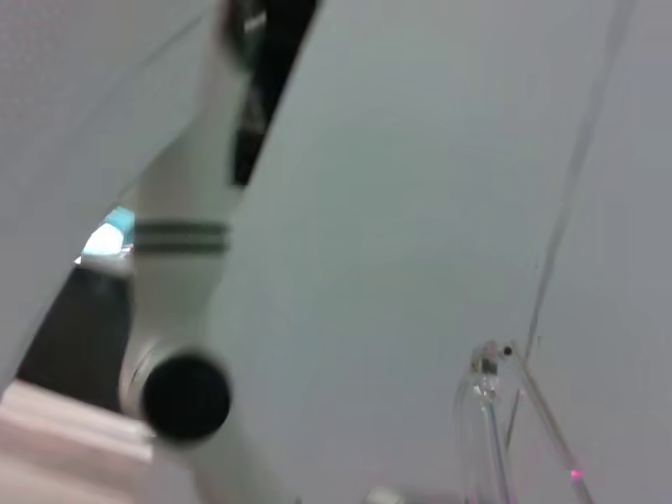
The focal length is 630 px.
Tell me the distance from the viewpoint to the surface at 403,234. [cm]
74.9 centimetres
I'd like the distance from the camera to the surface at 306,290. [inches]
29.5 inches
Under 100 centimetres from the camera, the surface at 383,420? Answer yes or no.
Yes
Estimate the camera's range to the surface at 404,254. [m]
0.748 metres
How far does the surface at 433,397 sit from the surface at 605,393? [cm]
18.6 centimetres
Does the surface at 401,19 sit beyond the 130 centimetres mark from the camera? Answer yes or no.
No
